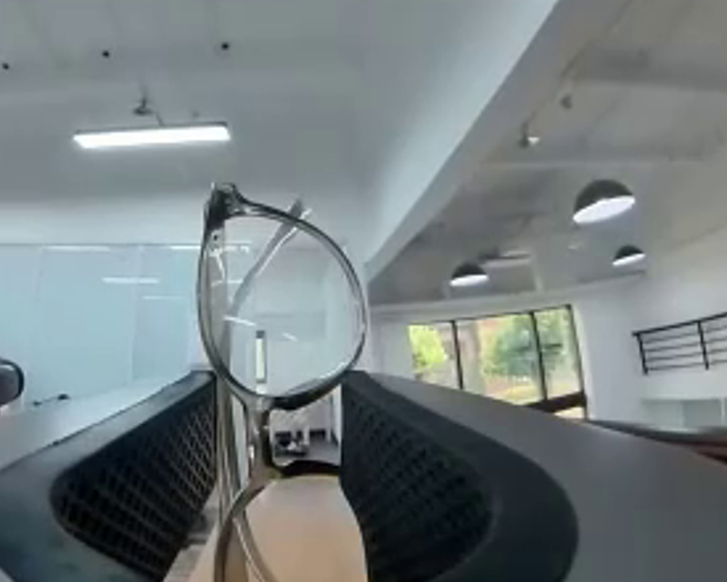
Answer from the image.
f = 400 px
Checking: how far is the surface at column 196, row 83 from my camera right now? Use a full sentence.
In this image, the depth of the surface at column 196, row 83 is roughly 115.6 in.

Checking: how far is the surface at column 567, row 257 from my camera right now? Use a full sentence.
In this image, the depth of the surface at column 567, row 257 is roughly 243.2 in.

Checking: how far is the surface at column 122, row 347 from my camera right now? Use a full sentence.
In this image, the depth of the surface at column 122, row 347 is roughly 129.1 in.

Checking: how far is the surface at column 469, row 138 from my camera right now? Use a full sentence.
In this image, the depth of the surface at column 469, row 138 is roughly 67.4 in.

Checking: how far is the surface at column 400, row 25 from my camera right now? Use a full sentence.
In this image, the depth of the surface at column 400, row 25 is roughly 87.6 in.

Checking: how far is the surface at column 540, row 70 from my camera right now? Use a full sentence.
In this image, the depth of the surface at column 540, row 70 is roughly 49.2 in.

